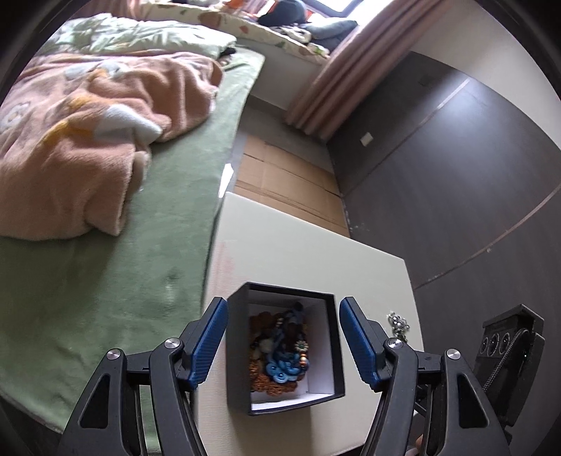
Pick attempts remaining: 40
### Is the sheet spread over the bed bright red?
No, the sheet spread over the bed is green.

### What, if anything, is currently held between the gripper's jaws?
Nothing appears to be held.

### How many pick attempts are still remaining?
There are 40 pick attempts remaining.

### Need to know if the spot at (455,175) is further from the camera than the spot at (303,182).
no

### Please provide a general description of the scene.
The view shows a bedroom, with a bed and a fuzzy patterned blanket on the left and a pale tabletop beside it. An open container holding beaded items stands on the tabletop, and a small beaded item lies to its right. Dark panels line the right side, and a pinkish curtain hangs near a window in the background.

